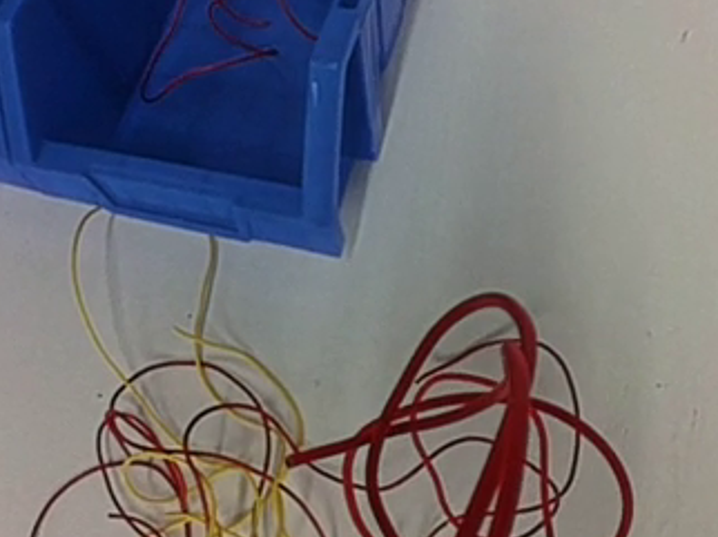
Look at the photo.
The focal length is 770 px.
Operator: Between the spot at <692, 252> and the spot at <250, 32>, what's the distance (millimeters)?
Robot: around 255 mm
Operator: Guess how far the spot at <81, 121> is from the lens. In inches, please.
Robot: around 13.7 in
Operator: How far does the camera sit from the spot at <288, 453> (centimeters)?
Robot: around 31.8 cm
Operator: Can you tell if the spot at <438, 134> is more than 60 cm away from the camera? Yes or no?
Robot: no
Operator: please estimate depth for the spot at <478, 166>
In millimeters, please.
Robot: around 360 mm
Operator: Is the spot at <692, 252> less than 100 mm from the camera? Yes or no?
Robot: no
